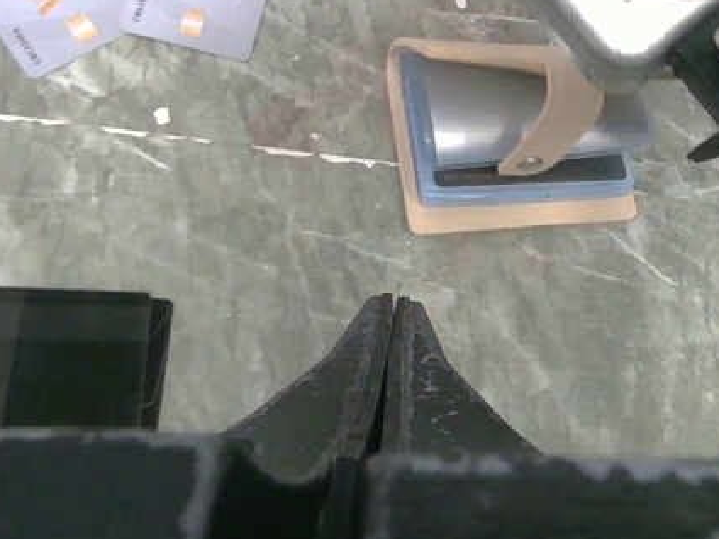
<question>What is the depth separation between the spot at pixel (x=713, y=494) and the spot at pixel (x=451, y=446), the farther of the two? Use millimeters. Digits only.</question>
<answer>46</answer>
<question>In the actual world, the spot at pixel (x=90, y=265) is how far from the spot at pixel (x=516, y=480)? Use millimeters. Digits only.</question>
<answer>272</answer>
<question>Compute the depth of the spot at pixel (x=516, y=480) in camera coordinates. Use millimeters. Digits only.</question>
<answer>33</answer>
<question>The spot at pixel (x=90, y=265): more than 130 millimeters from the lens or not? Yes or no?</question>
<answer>yes</answer>
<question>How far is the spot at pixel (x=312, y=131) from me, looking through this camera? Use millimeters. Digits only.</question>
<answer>306</answer>
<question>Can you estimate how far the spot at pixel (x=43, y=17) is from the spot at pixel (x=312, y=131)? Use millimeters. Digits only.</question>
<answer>116</answer>
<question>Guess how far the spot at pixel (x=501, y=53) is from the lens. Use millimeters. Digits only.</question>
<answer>294</answer>
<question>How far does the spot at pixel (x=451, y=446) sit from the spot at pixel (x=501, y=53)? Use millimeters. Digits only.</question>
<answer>246</answer>
